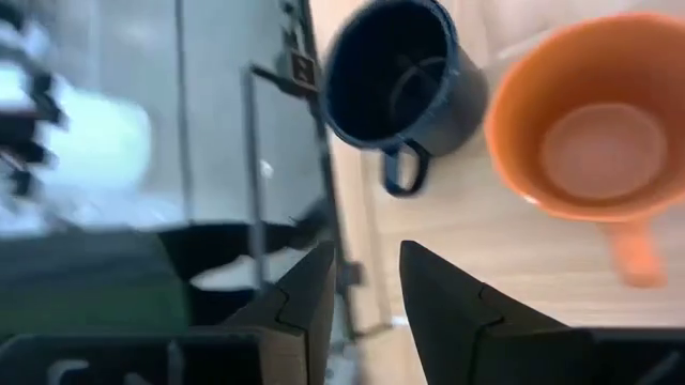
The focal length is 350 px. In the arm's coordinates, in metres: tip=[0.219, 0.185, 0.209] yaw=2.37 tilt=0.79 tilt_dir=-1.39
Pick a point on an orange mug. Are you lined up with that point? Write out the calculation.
Orange mug: at (594, 127)
Going straight down, the gripper lands at: (512, 235)
Gap right in the picture ≈ 0.050 m
Gap up in the picture ≈ 0.069 m
Picture right, in the arm's axes = (cos(yaw), sin(yaw)) = (cos(2.37), sin(2.37)) = (-0.717, 0.697)
Picture up, in the arm's axes = (-sin(yaw), cos(yaw)) = (-0.697, -0.717)
Move = gap right * picture right + gap up * picture up = 0.050 * (-0.717, 0.697) + 0.069 * (-0.697, -0.717) = (-0.084, -0.015) m
New position = tip + move = (0.219, 0.185) + (-0.084, -0.015) = (0.135, 0.170) m
Distance to move = sqrt((-0.084)^2 + (-0.015)^2) = 0.085 m
Lined up (within 0.02 m)? 0.085 >= 0.02, so no
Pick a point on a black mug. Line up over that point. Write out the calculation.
Black mug: at (401, 79)
Going straight down, the gripper lands at: (512, 235)
Gap right in the picture ≈ -0.080 m
Gap up in the picture ≈ 0.129 m
Picture right, in the arm's axes = (cos(yaw), sin(yaw)) = (cos(2.37), sin(2.37)) = (-0.717, 0.697)
Picture up, in the arm's axes = (-sin(yaw), cos(yaw)) = (-0.697, -0.717)
Move = gap right * picture right + gap up * picture up = -0.080 * (-0.717, 0.697) + 0.129 * (-0.697, -0.717) = (-0.033, -0.148) m
New position = tip + move = (0.219, 0.185) + (-0.033, -0.148) = (0.186, 0.037) m
Distance to move = sqrt((-0.033)^2 + (-0.148)^2) = 0.152 m
Lined up before the move (within 0.02 m)? 0.152 >= 0.02, so no
